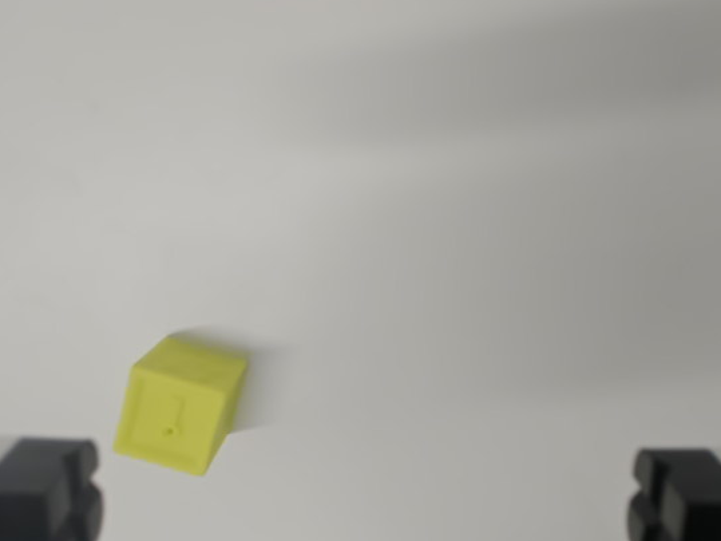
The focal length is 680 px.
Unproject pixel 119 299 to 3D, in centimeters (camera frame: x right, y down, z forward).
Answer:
(-14.9, 1.8, 42.4)

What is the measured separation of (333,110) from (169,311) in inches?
6.29

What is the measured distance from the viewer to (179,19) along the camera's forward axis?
15.24 inches

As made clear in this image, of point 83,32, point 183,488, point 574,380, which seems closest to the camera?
point 83,32

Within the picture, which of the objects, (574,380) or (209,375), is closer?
(209,375)

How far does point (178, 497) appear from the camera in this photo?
1.481ft

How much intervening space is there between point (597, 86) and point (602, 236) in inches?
3.39

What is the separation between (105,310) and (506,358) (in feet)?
0.826

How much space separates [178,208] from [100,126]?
63 millimetres

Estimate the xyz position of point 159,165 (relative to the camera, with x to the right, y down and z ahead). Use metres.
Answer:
(-0.119, -0.062, 0.405)

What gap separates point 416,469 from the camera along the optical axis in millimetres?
439

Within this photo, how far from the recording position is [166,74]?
1.292ft

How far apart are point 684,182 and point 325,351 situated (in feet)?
0.771

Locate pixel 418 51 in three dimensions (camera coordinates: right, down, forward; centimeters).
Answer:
(3.2, -12.3, 38.5)

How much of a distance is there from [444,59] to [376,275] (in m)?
0.131

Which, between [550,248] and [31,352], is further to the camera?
[31,352]

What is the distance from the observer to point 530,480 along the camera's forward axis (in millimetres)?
437

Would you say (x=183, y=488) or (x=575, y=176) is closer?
(x=575, y=176)

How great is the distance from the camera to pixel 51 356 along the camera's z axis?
0.434 m

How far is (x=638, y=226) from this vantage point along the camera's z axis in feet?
1.310

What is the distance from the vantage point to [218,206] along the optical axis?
1.341ft

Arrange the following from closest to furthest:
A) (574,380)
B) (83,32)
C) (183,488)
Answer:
(83,32) < (574,380) < (183,488)

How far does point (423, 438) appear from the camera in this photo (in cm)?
43.4
